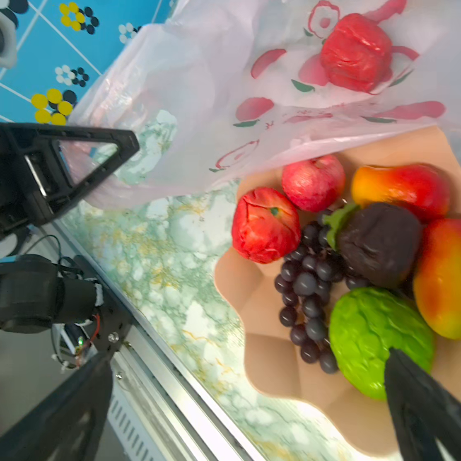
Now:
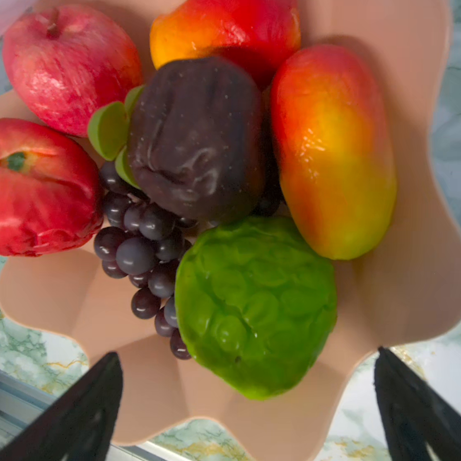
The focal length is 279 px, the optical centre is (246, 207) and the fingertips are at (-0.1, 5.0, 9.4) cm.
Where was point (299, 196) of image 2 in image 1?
[428, 290]
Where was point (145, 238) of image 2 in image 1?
[317, 276]
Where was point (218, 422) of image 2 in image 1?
[318, 413]
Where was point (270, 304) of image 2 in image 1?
[397, 340]
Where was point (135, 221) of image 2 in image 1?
[310, 264]
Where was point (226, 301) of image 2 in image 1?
[371, 326]
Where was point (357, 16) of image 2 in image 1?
out of view
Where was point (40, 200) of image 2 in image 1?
[280, 234]
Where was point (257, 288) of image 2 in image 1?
[391, 327]
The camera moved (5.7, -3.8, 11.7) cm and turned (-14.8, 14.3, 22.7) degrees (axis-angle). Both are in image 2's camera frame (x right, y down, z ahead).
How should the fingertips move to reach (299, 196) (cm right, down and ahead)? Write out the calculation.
In image 1: (428, 290)
Lens distortion: small
Corrected for the turn = (428, 290) rotated by (14.8, -14.3, -22.7) degrees = (343, 158)
Parallax in x = 343 - 299 = 44 px
Pixels from centre = 343 - 246 = 97 px
Depth = (focal length * move right - pixels from centre * move ahead) / parallax = (279 * 5.7 - 97 * 11.7) / 44 = (1590.3 - 1134.9) / 44 = 455.4 / 44 = 10.3 cm
Right of the camera = (x - centre x) * depth / focal length = (299 - 246) * 10.3 / 279 = 2.0 cm
Down from the camera = (y - centre y) * depth / focal length = (196 - 207) * 10.3 / 279 = -0.4 cm
From the fingertips = (right, down, depth) - fingertips = (2.0, -0.4, 10.3) - (-0.1, 5.0, 9.4) = (2.1, -5.4, 0.9) cm
Between the fingers? no
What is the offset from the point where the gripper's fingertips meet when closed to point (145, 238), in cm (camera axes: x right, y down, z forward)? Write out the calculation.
In image 1: (317, 276)
Lens distortion: small
Corrected for the turn = (317, 276) rotated by (14.8, -14.3, -22.7) degrees = (253, 185)
Parallax in x = 253 - 145 = 108 px
Pixels from centre = 253 - 246 = 7 px
Depth = (focal length * move right - pixels from centre * move ahead) / parallax = (279 * 5.7 - 7 * 11.7) / 108 = (1590.3 - 81.9) / 108 = 1508.4 / 108 = 14.0 cm
Right of the camera = (x - centre x) * depth / focal length = (145 - 246) * 14.0 / 279 = -5.1 cm
Down from the camera = (y - centre y) * depth / focal length = (238 - 207) * 14.0 / 279 = 1.6 cm
From the fingertips = (right, down, depth) - fingertips = (-5.1, 1.6, 14.0) - (-0.1, 5.0, 9.4) = (-5.0, -3.4, 4.6) cm
Between the fingers? no
